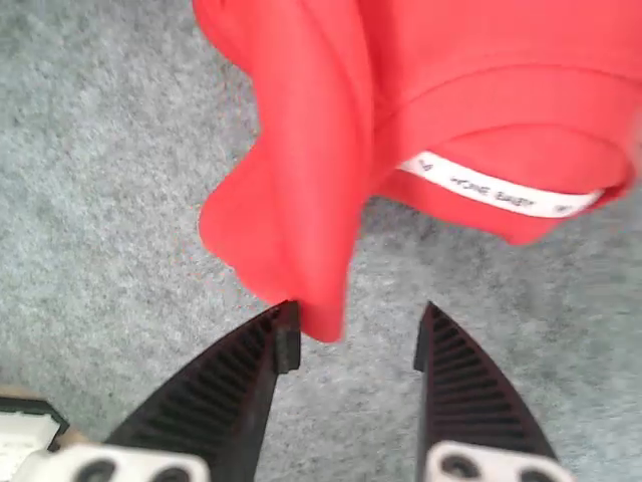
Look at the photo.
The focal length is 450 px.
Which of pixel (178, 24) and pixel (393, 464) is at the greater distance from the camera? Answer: Pixel (393, 464).
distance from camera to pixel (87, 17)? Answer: 6.2in.
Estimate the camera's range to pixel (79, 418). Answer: 9.7in.
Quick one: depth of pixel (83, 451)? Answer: 2.9in.
